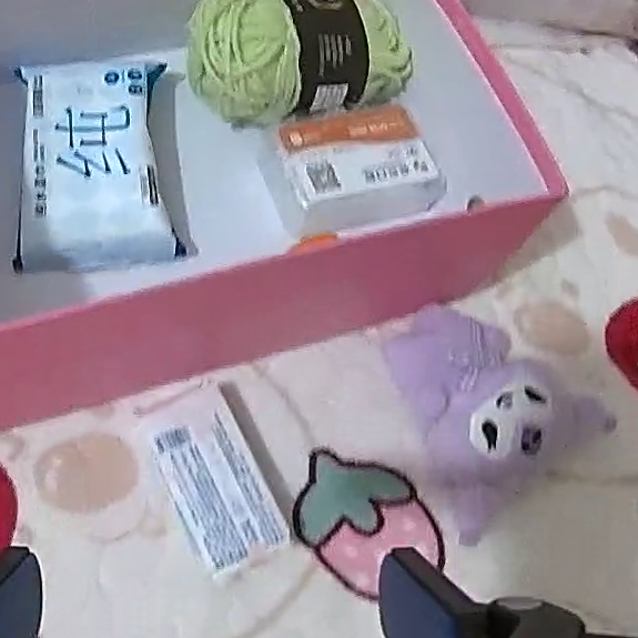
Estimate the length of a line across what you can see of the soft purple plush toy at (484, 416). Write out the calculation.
True size ≈ 9.4 cm
Edge pixels: (410, 327), (534, 476)
Apparent size = √((534 - 410)² + (476 - 327)²) = 194 px
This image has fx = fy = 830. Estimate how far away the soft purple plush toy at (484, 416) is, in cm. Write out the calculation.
Depth = focal length × true size / apparent size = 830 × 9.4 / 194 = 40.2 cm
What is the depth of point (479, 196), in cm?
41.0
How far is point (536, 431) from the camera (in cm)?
37.8
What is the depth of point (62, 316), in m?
0.283
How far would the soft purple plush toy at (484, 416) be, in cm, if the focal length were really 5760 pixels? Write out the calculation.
Depth = focal length × true size / apparent size = 5760 × 9.4 / 194 = 279.1 cm
